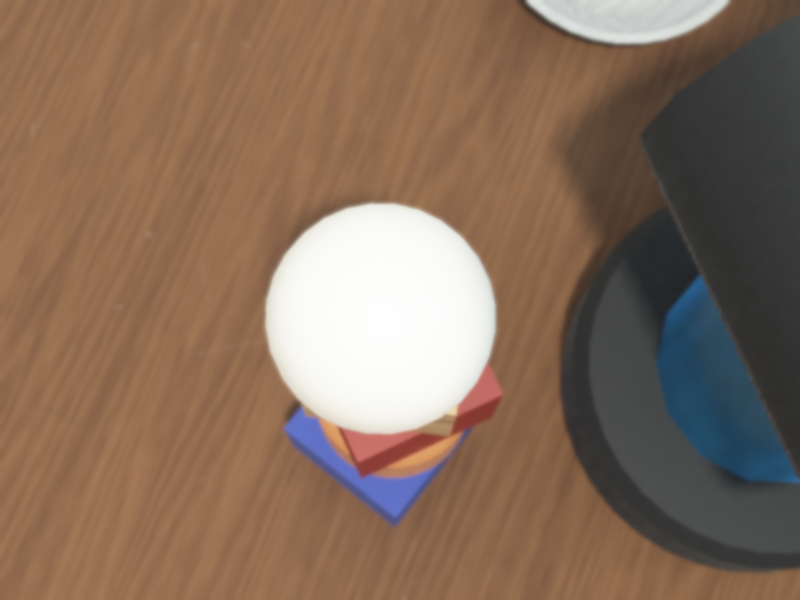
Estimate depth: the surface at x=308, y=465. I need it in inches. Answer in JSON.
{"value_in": 16.3}

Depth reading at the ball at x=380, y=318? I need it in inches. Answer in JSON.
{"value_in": 9.5}

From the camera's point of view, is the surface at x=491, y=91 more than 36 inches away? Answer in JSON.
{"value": false}

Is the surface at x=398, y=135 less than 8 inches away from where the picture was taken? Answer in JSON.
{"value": false}

